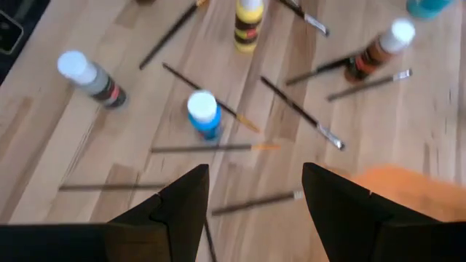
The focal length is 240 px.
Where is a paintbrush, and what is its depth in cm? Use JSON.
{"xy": [333, 139], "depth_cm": 32.2}
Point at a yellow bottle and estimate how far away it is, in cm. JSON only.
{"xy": [255, 13], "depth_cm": 27.8}
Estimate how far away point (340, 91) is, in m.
0.341
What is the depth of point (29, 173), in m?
0.289
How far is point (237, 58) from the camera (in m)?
0.343
